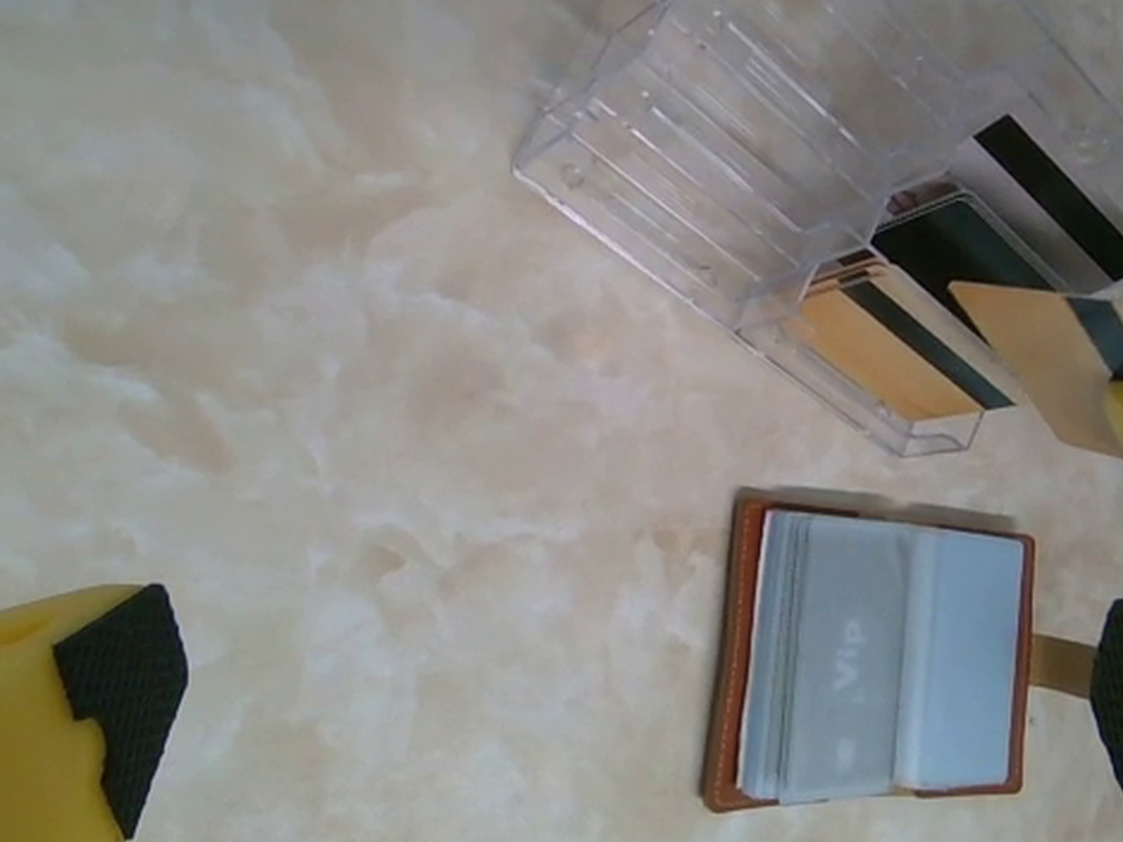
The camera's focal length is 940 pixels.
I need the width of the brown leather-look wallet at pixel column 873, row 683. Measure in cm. 10.0 cm, roughly.
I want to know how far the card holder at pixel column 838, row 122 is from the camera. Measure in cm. I'd estimate 37.1 cm.
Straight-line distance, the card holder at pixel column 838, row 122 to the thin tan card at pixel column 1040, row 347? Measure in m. It's about 0.138 m.
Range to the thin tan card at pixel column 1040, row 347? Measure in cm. It's 26.6 cm away.
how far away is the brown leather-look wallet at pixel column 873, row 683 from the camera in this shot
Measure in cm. It's 34.1 cm away.
